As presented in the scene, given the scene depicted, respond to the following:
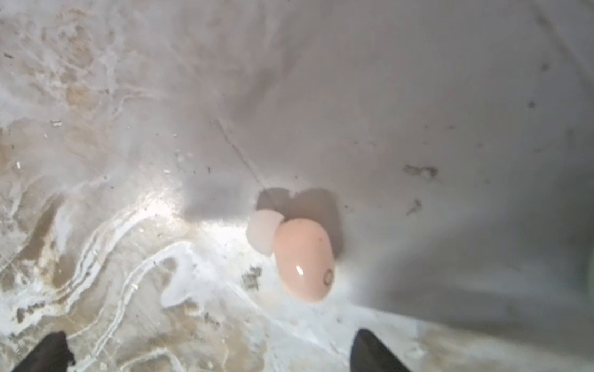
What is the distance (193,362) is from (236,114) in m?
0.094

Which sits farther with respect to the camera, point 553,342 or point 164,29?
point 553,342

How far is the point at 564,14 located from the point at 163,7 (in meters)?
0.089

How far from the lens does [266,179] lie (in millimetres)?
106

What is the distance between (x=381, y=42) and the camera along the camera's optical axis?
0.088 m

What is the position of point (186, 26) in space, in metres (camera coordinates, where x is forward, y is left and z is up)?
(0.090, 0.030, 0.041)

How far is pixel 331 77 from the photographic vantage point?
3.64 inches

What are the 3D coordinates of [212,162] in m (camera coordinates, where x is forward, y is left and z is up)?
(0.106, 0.026, 0.007)

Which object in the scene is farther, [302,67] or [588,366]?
[588,366]

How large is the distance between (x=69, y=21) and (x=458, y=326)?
14.0 cm

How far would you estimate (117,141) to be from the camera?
4.21 inches

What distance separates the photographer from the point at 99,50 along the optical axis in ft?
0.313

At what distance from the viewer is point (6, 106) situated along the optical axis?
4.19 inches

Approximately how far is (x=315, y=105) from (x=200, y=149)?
36 mm

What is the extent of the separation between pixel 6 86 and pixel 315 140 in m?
0.108

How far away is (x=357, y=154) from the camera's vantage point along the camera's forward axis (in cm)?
10.0

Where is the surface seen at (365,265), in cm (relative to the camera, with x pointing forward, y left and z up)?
(11.2, -1.8, -2.1)

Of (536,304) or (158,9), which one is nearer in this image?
(158,9)

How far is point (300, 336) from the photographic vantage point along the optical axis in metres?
0.126

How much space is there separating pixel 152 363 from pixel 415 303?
4.02 inches

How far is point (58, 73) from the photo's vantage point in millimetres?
100
